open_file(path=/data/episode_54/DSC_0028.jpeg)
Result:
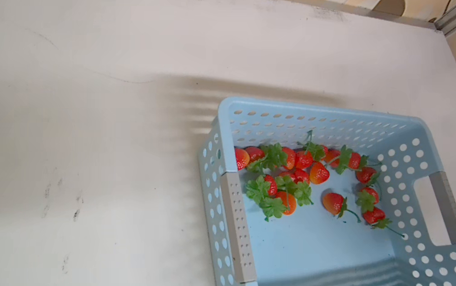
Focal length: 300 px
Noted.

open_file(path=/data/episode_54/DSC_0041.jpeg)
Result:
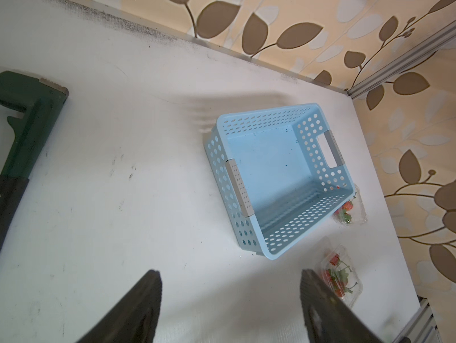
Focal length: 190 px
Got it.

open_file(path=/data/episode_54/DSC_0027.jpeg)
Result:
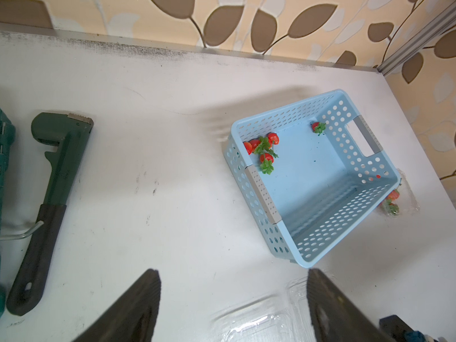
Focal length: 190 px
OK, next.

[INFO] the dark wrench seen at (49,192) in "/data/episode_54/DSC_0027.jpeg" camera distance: 23.9 cm
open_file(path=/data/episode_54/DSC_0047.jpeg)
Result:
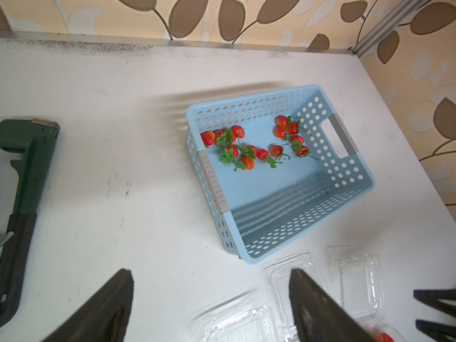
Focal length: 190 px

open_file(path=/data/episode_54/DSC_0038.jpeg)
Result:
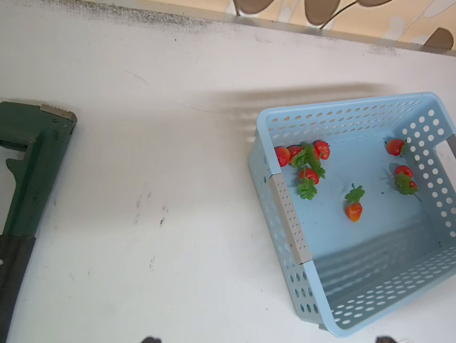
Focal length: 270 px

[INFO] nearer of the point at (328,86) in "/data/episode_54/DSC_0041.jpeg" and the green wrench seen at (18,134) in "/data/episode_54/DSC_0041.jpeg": The green wrench seen at (18,134) in "/data/episode_54/DSC_0041.jpeg"
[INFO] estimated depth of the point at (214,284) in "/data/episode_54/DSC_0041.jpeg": 29.5 cm
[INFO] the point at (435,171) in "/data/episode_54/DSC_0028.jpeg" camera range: 38.6 cm
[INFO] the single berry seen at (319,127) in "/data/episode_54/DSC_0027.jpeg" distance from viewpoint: 42.6 cm
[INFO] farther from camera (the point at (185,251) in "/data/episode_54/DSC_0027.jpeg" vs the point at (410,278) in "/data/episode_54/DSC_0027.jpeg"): The point at (410,278) in "/data/episode_54/DSC_0027.jpeg"
